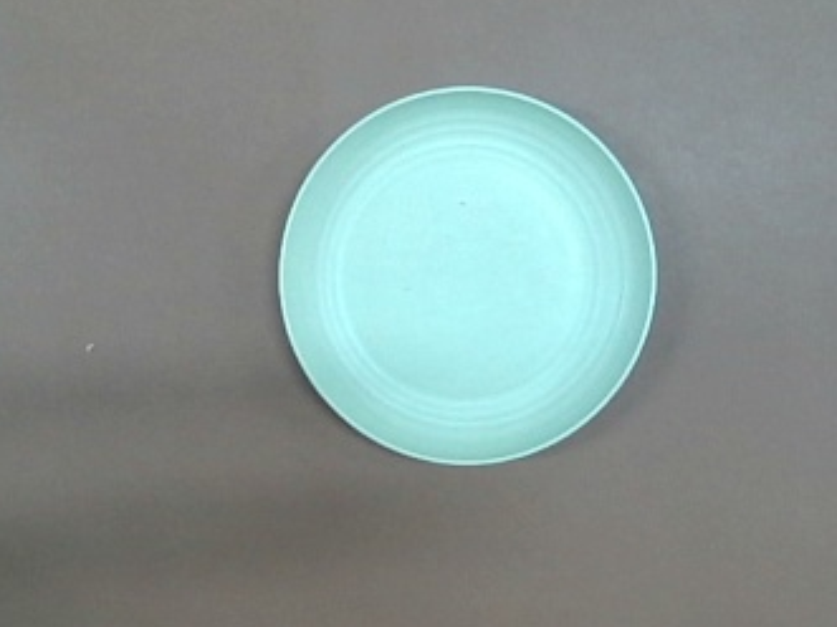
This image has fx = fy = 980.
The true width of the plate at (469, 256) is 8.9 in.
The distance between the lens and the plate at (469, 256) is 23.7 in.
